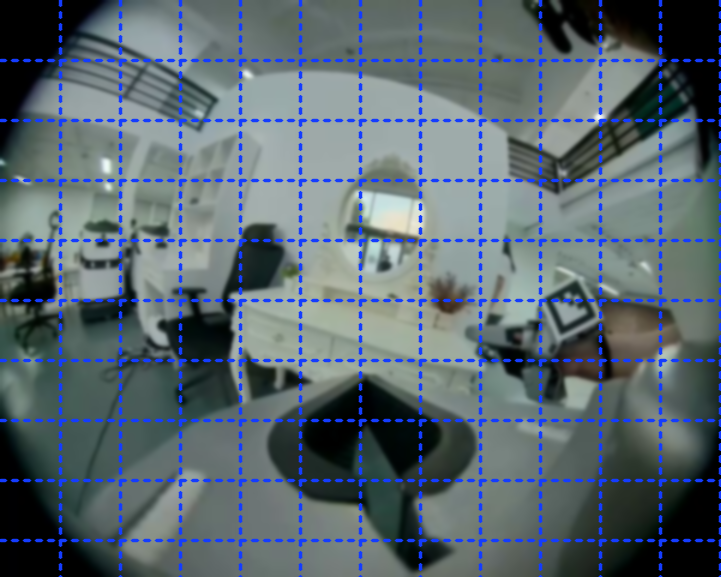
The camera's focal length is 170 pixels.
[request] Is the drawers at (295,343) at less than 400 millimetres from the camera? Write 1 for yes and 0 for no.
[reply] 0
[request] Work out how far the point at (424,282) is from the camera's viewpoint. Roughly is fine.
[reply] It's 823 millimetres away.
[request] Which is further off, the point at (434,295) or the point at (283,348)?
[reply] I'd go with the point at (434,295).
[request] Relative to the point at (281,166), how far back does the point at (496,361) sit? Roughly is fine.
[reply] By about 1329 millimetres.
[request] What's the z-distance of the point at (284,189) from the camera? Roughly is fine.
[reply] It's roughly 1070 millimetres from the lens.
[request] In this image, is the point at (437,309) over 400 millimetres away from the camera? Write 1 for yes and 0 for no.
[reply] 1
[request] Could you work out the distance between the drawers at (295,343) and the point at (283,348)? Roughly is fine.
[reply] Close to 62 millimetres.
